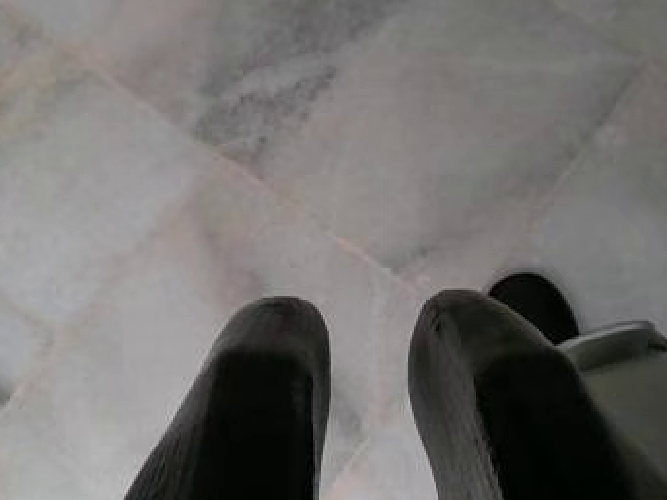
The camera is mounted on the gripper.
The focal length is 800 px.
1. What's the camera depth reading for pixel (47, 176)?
Roughly 74.4 cm.
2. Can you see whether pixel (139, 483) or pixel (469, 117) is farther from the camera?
Pixel (469, 117).
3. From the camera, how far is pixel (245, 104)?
Roughly 69.8 cm.
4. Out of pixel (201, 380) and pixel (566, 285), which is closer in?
Pixel (201, 380).
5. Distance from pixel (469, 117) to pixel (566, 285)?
Roughly 15.6 cm.
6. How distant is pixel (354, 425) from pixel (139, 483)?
Roughly 60.6 cm.
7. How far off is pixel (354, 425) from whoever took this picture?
Roughly 66.5 cm.
